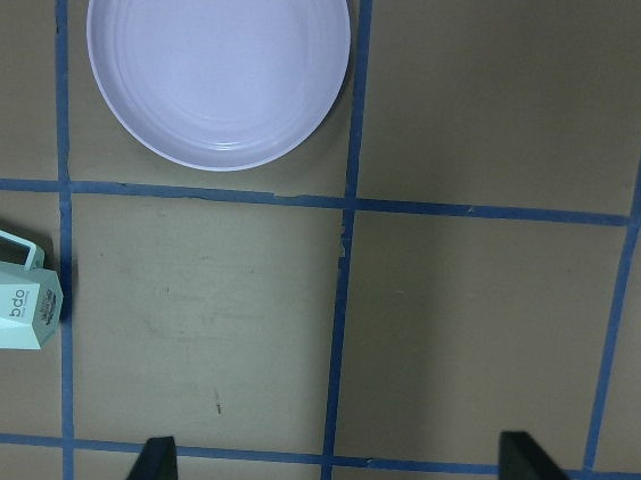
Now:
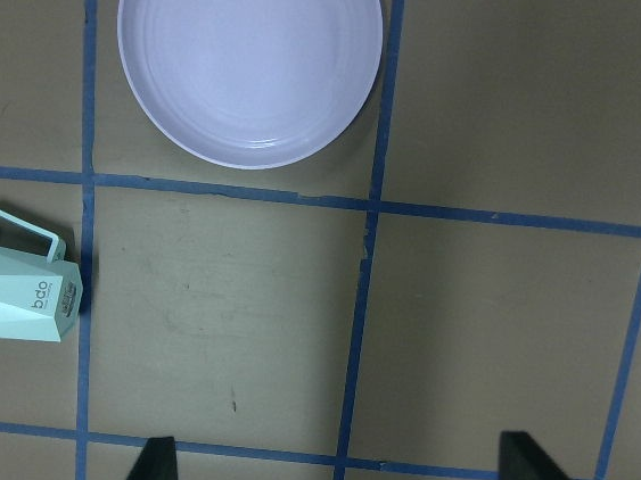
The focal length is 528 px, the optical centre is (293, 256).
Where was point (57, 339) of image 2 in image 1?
[37, 347]
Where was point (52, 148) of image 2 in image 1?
[28, 157]
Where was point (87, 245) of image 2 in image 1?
[65, 252]
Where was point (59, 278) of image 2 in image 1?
[36, 285]
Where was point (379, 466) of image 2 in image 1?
[366, 464]
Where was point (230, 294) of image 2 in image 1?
[210, 296]
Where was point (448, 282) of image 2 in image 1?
[426, 277]
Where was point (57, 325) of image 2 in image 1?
[36, 333]
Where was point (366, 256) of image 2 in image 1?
[343, 254]
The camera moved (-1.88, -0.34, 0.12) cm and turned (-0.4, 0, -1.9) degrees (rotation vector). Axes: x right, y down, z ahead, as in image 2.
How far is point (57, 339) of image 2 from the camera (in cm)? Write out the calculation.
In image 1: (37, 347)
Lens distortion: small
Corrected for the turn = (37, 347) rotated by (0.4, 0, 1.9) degrees = (34, 335)
Parallax in x = 34 - 57 = -23 px
Pixels from centre = 34 - 293 = -259 px
Depth = (focal length * move right - pixels from centre * move ahead) / parallax = (528 * (-1.88) - (-259) * 0.12) / (-23) = (-992.64 - (-31.08)) / (-23) = -961.56 / (-23) = 41.8 cm
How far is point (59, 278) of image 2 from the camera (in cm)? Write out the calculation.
In image 1: (36, 285)
Lens distortion: small
Corrected for the turn = (36, 285) rotated by (0.4, 0, 1.9) degrees = (35, 273)
Parallax in x = 35 - 59 = -24 px
Pixels from centre = 35 - 293 = -258 px
Depth = (focal length * move right - pixels from centre * move ahead) / parallax = (528 * (-1.88) - (-258) * 0.12) / (-24) = (-992.64 - (-30.96)) / (-24) = -961.68 / (-24) = 40.1 cm
